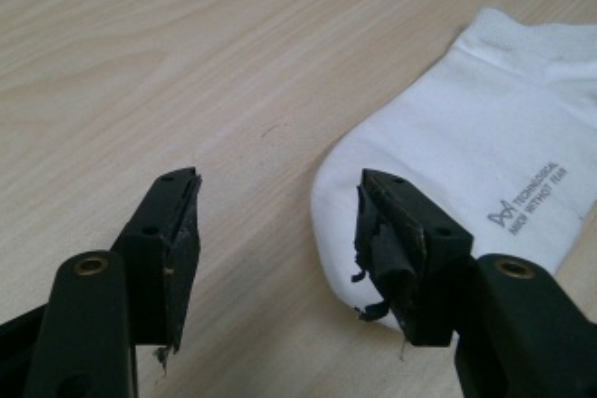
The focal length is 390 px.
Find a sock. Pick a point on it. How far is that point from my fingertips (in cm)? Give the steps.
Where the fingertips would meet: pixel (279, 207), depth ~ 11.4 cm
Sock: pixel (476, 172), depth ~ 15.5 cm
Forward = object depth - fingertip depth = 15.5 - 11.4 = 4.1 cm
Right of the fingertips ~ 8.2 cm
Down from the fingertips ~ -1.1 cm
Straight-line distance = sqrt(forward**2 + right**2 + down**2) = sqrt(4.1**2 + 8.2**2 + (-1.1)**2) = 9.2 cm
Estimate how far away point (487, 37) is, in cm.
18.3
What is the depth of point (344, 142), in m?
0.15
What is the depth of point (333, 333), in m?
0.12
